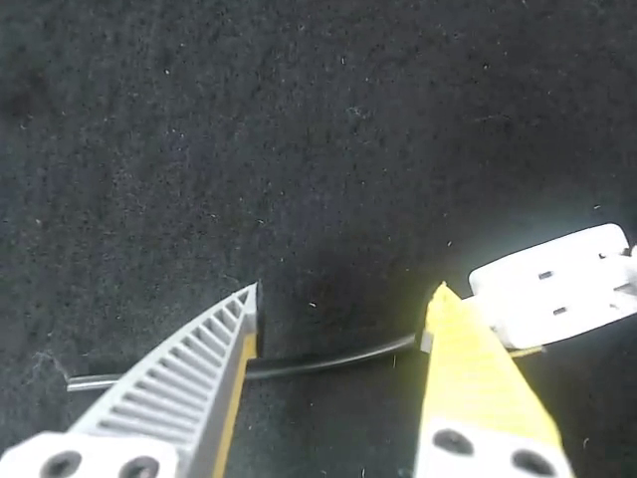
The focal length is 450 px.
The camera sees the outlet socket at (553, 290) at a depth of 14.1 cm.
The straight-line distance between the outlet socket at (553, 290) and the point at (129, 401) is 12.3 cm.
From the viewpoint of this photo, the point at (247, 405) is 14.7 cm away.
The point at (551, 118) is at a depth of 16.3 cm.
From the viewpoint of this photo, the point at (615, 224) is 16.0 cm away.
